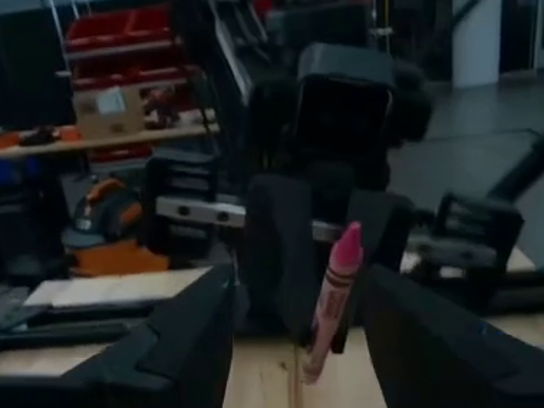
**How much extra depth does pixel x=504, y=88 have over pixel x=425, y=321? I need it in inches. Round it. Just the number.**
213

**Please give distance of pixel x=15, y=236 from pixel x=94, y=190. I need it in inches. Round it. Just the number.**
29

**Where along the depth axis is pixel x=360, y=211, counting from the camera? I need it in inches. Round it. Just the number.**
8

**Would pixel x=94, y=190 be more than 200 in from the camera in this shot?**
no

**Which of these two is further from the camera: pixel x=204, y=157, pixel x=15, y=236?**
pixel x=15, y=236

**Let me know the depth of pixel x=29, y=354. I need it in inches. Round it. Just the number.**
23

